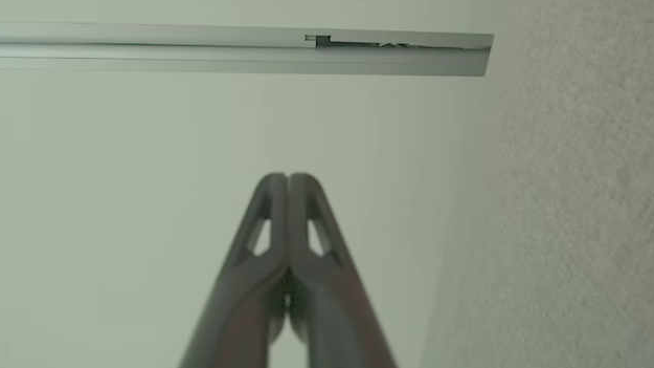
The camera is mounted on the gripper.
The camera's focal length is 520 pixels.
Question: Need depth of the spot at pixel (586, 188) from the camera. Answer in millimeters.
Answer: 251 mm or so.

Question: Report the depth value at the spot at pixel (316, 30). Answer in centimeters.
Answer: Around 69.9 cm.

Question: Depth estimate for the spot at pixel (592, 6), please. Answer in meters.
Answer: It's about 0.246 m away.

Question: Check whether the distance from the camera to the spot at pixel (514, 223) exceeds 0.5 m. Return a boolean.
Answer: false

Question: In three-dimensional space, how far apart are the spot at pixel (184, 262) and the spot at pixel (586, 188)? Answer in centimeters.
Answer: That's roughly 83.1 cm.

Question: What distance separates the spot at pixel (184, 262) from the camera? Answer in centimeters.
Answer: The spot at pixel (184, 262) sits about 96.9 cm away.

